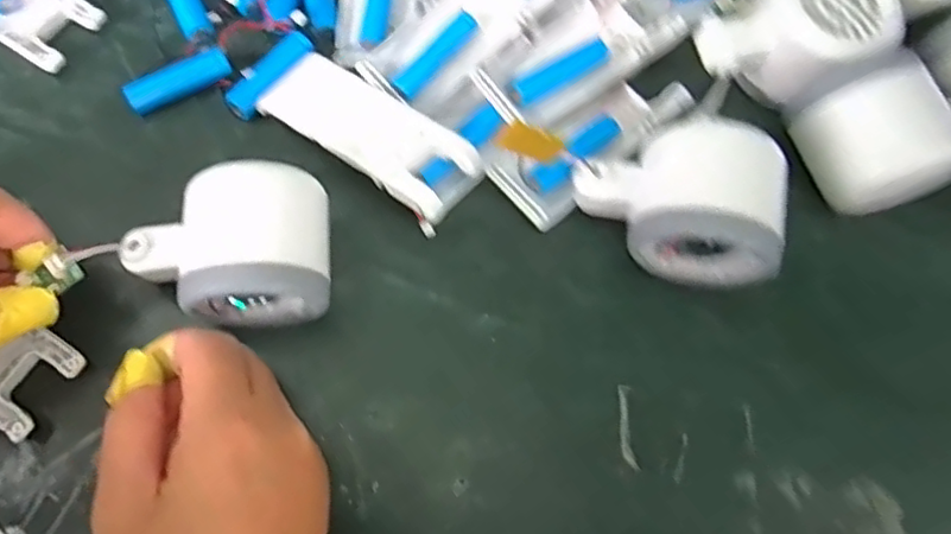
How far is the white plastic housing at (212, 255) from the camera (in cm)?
29.2
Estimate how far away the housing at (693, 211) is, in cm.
31.0
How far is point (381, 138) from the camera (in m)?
0.321
